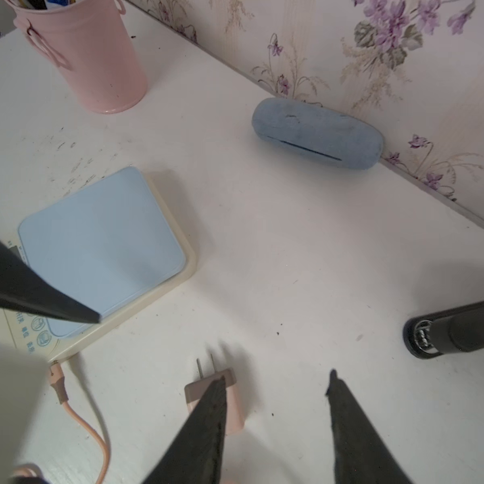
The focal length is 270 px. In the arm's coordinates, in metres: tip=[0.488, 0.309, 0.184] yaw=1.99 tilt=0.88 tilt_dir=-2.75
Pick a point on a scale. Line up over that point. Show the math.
Scale: at (101, 247)
Where the gripper would land: (267, 378)
Error right in the image ≈ -0.160 m
Error up in the image ≈ 0.103 m
Image right, in the arm's axes = (cos(yaw), sin(yaw)) = (cos(1.99), sin(1.99)) = (-0.407, 0.913)
Image up, in the arm's axes = (-sin(yaw), cos(yaw)) = (-0.913, -0.407)
Move = error right * image right + error up * image up = -0.160 * (-0.407, 0.913) + 0.103 * (-0.913, -0.407) = (-0.029, -0.188) m
Goal = tip + move = (0.488, 0.309) + (-0.029, -0.188) = (0.459, 0.121) m
Length of the move = sqrt((-0.029)^2 + (-0.188)^2) = 0.190 m
Already lined up (within 0.02 m)? 0.190 >= 0.02, so no
